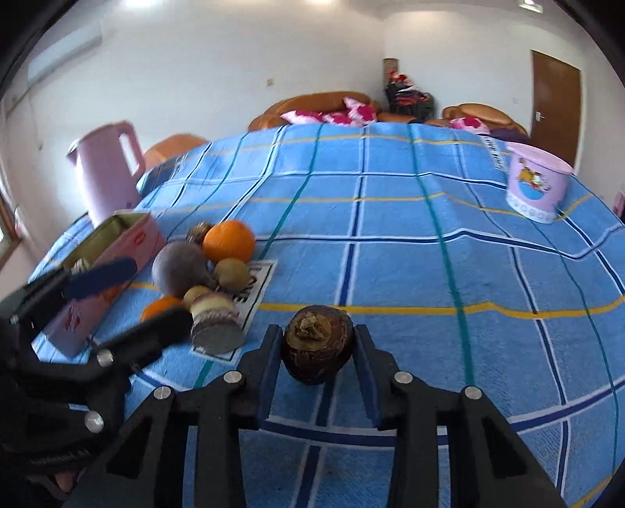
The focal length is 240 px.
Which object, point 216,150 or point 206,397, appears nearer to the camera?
point 206,397

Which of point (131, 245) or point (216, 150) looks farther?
point (216, 150)

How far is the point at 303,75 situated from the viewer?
2254 millimetres

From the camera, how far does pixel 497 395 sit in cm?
8.7

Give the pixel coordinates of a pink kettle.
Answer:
(106, 172)

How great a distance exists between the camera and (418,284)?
15.7 centimetres

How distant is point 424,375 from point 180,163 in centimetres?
54.8

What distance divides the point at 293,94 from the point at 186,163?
2.689 meters

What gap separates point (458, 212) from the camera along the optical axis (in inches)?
8.13

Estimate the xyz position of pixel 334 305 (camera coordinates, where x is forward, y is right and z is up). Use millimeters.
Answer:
(156, 13, -24)

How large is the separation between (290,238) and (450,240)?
145 mm

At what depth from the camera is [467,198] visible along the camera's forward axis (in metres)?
0.244

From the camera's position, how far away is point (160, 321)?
8.6 cm

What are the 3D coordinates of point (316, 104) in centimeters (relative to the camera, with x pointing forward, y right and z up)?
(230.5, 1.1, 190.0)

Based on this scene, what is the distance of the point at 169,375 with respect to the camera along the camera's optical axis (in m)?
0.127

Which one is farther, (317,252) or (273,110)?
(273,110)

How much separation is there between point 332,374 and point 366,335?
2.5 cm

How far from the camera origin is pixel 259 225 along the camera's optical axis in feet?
0.815
